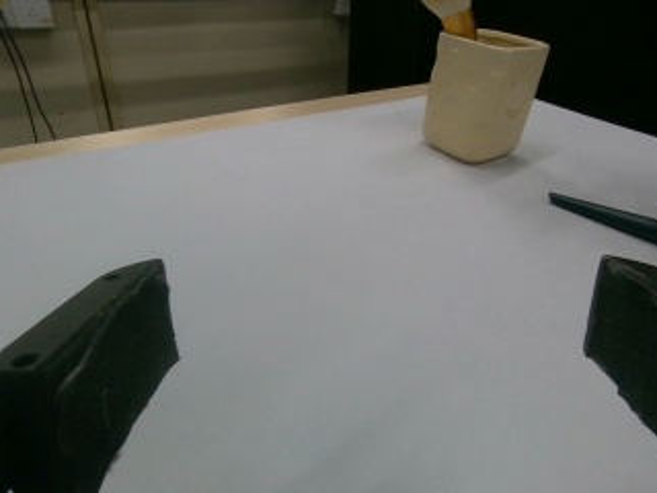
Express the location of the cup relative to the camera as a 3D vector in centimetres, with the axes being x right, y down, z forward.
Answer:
[13.2, -15.3, 38.6]
